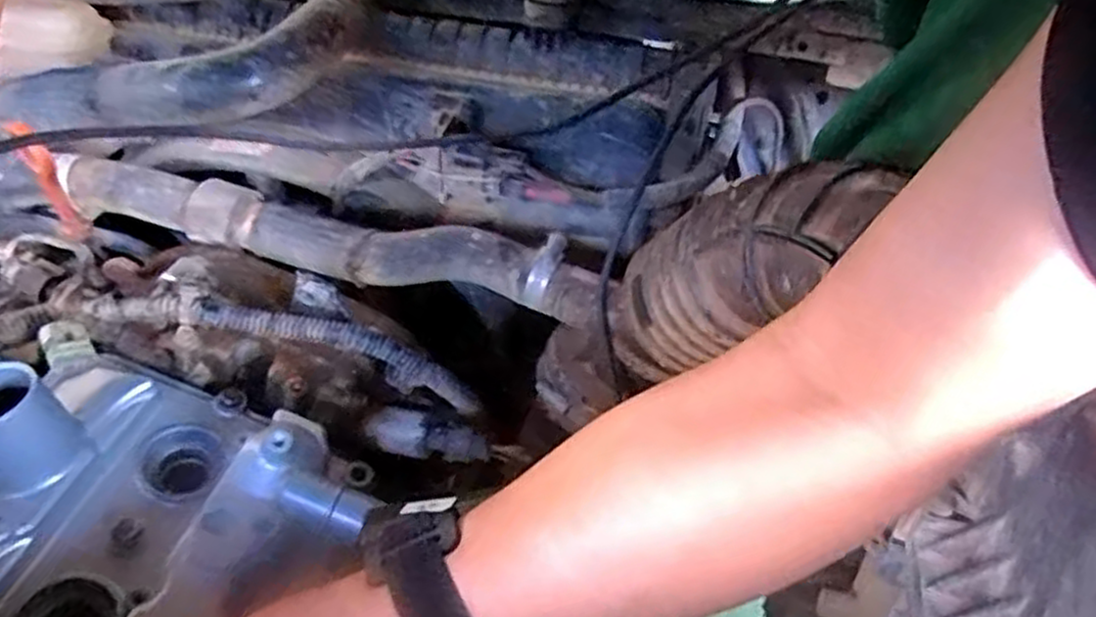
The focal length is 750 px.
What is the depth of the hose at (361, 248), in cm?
48.7
